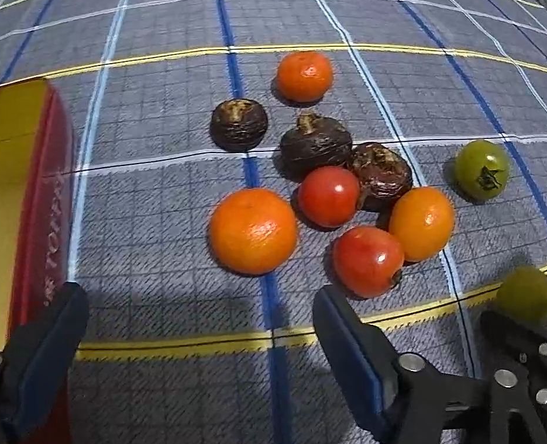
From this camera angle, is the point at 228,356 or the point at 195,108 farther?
the point at 195,108

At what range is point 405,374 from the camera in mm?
78

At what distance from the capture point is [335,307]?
102mm

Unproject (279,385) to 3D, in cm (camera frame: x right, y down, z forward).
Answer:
(0.5, 7.3, 15.0)

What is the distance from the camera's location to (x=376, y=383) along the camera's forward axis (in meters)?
0.08

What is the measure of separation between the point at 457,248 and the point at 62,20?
1.351 feet

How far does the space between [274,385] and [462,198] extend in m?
0.16

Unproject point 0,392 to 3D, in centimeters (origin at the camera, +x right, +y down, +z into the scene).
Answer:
(-5.5, 3.9, 5.4)

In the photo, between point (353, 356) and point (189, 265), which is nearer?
point (353, 356)

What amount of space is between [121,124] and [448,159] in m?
0.22

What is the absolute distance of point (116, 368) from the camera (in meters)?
0.14

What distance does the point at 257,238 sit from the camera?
0.500 ft

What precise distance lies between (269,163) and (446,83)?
183 mm

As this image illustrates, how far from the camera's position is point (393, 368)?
8.0cm

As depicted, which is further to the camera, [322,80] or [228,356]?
[322,80]

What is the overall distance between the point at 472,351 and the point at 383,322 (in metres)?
0.06

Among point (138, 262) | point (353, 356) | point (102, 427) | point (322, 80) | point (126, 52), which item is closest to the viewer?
point (353, 356)

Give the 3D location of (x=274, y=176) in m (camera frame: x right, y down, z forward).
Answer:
(0.001, -0.026, 0.205)

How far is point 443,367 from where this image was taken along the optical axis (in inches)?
6.24

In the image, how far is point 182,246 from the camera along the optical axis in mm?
178

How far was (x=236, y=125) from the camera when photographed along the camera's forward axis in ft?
0.65

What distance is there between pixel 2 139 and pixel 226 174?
0.17 m

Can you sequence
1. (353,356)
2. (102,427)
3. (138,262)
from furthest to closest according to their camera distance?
(138,262) > (102,427) > (353,356)
